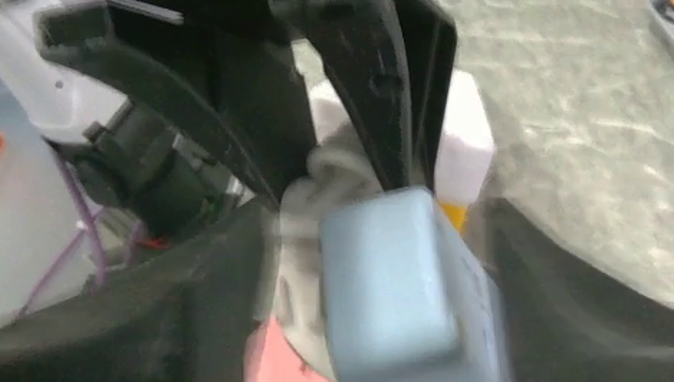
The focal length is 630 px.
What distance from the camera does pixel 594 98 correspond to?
48.1cm

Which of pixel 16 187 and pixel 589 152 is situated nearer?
pixel 589 152

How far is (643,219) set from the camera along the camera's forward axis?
0.406 meters

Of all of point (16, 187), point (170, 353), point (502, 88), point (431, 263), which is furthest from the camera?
point (16, 187)

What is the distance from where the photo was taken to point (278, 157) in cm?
19.2

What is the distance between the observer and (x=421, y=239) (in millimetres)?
137

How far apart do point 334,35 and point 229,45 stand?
1.97 inches

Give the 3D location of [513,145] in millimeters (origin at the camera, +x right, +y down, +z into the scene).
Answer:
(141, -36, 485)

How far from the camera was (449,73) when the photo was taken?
8.05 inches

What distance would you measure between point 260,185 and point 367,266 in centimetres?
6.0

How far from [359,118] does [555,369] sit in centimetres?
9.3

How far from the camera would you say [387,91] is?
156 millimetres

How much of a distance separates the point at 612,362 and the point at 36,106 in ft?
1.451

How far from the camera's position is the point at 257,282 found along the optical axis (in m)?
0.143

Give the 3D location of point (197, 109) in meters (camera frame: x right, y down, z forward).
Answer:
(-0.036, -0.022, 0.168)

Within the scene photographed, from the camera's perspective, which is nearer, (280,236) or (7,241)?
(280,236)

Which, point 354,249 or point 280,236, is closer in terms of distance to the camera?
point 354,249

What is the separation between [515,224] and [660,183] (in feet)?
1.151

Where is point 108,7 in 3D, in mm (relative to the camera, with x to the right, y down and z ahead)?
(-49, -40, 137)

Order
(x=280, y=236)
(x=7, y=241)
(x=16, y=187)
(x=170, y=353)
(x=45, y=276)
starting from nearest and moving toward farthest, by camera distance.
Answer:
(x=170, y=353)
(x=280, y=236)
(x=45, y=276)
(x=7, y=241)
(x=16, y=187)

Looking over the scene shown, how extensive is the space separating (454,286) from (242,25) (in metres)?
0.093

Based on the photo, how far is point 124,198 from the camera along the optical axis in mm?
491

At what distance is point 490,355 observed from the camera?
149 mm
